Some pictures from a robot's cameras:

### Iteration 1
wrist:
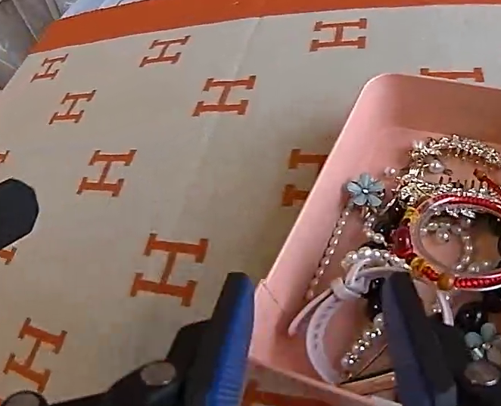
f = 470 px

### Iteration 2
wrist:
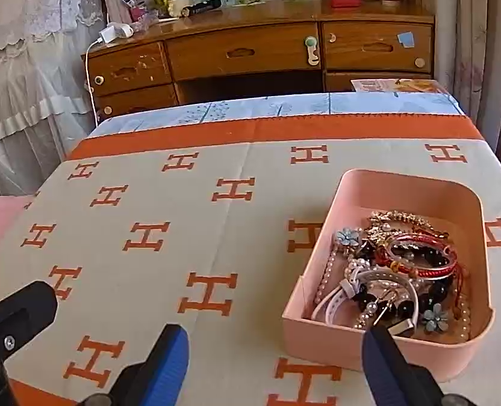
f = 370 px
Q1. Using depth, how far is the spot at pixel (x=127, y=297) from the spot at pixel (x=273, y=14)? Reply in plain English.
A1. The spot at pixel (x=273, y=14) lies at a distance from the spot at pixel (x=127, y=297) of about 104.5 cm.

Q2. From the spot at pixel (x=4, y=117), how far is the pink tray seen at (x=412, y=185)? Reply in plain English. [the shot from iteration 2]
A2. The distance from the spot at pixel (x=4, y=117) to the pink tray seen at (x=412, y=185) is 156.1 cm.

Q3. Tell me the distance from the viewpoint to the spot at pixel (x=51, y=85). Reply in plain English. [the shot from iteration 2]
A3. From where the picture was taken, the spot at pixel (x=51, y=85) is about 119.0 cm away.

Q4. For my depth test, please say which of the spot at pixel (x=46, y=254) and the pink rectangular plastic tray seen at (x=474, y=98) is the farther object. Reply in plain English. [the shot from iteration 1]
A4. In terms of distance to the camera, between the spot at pixel (x=46, y=254) and the pink rectangular plastic tray seen at (x=474, y=98) the larger belongs to the spot at pixel (x=46, y=254).

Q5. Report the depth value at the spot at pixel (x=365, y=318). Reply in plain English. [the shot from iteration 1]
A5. The spot at pixel (x=365, y=318) appears at a camera distance of 21.4 cm.

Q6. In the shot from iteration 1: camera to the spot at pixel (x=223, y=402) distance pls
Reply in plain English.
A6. The range from the camera to the spot at pixel (x=223, y=402) is 7.9 cm.

